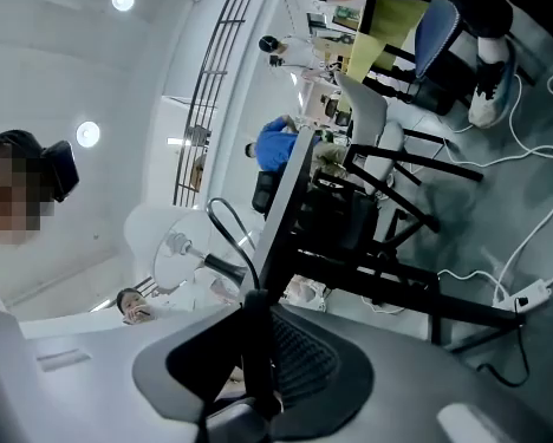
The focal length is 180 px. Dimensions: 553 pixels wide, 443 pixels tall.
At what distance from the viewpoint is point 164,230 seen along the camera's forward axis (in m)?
0.316

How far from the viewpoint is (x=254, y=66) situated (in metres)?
2.542

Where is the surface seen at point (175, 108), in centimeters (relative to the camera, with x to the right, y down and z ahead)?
(-286.7, -329.5, 413.4)

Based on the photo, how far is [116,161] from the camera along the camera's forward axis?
10.994 ft

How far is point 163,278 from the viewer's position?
14.38 inches

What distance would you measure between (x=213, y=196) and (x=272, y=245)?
359.3 cm

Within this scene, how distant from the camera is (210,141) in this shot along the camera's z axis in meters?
3.049

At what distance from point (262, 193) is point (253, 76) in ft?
8.943

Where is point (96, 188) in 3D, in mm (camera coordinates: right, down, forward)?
(-4470, -809, 3151)

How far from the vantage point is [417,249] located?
2.949 feet

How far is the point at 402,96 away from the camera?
4.841 ft

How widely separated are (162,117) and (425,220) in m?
5.738

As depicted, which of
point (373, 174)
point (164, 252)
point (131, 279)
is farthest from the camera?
point (131, 279)

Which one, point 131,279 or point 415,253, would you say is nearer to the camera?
point 415,253

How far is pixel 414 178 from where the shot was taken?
3.473 feet

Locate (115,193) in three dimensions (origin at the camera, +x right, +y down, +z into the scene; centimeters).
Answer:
(-428.0, -74.2, 365.1)

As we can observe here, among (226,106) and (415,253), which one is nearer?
(415,253)

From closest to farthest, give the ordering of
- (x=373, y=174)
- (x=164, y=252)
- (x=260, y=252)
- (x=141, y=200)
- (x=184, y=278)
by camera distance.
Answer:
(x=260, y=252), (x=164, y=252), (x=184, y=278), (x=373, y=174), (x=141, y=200)

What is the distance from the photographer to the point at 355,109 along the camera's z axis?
634 millimetres

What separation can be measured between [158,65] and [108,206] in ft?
12.670

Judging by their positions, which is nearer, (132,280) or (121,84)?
(121,84)

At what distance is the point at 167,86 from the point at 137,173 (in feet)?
7.939

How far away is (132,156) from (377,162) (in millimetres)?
5307
